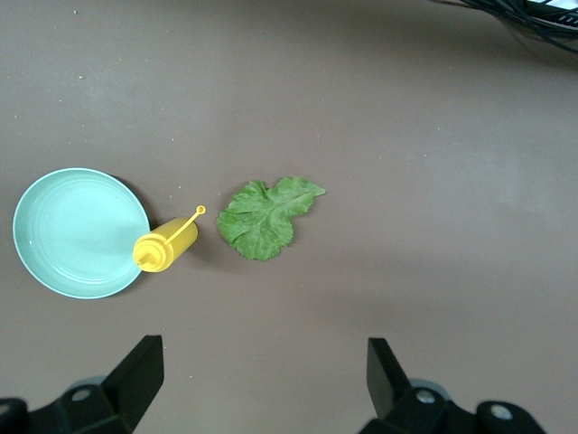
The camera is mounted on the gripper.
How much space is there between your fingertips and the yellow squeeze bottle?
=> Close to 27.3 cm.
